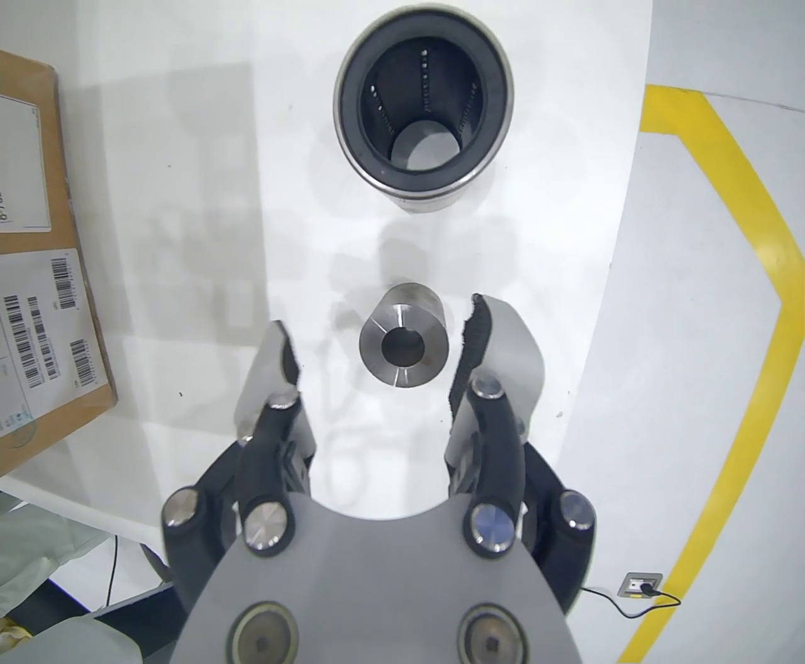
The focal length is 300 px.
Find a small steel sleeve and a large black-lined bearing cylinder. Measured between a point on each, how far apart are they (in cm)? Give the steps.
Small steel sleeve: at (403, 343), depth: about 12.6 cm
Large black-lined bearing cylinder: at (424, 119), depth: about 14.1 cm
Difference across the image: about 10.7 cm
Depth difference = 14.1 - 12.6 = 1.5 cm
Total distance = sqrt(difference across the image^2 + depth difference^2) = sqrt(10.7^2 + 1.5^2) = 10.8 cm
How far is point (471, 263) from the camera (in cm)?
15.7
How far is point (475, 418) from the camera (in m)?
0.078
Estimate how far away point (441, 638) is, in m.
0.044
